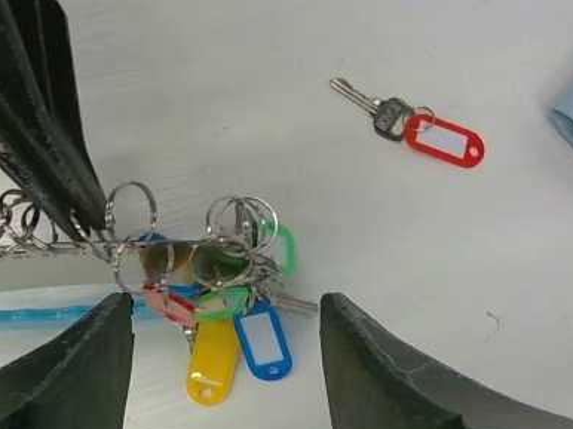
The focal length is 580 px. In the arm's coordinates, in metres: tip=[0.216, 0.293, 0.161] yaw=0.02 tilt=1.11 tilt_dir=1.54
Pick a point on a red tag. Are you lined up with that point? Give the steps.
Red tag: at (431, 135)
Spot straight below the gripper: (204, 333)
Offset right in the image ≈ 0.127 m
Offset up in the image ≈ 0.109 m
Image right, in the arm's axes = (cos(yaw), sin(yaw)) = (cos(0.02), sin(0.02)) = (1.000, 0.020)
Image up, in the arm's axes = (-sin(yaw), cos(yaw)) = (-0.020, 1.000)
Move = offset right * image right + offset up * image up = 0.127 * (1.000, 0.020) + 0.109 * (-0.020, 1.000) = (0.125, 0.112) m
Target = tip + move = (0.216, 0.293) + (0.125, 0.112) = (0.341, 0.405) m
Distance to move = sqrt(0.125^2 + 0.112^2) = 0.168 m
Lined up (within 0.02 m)? 0.168 >= 0.02, so no
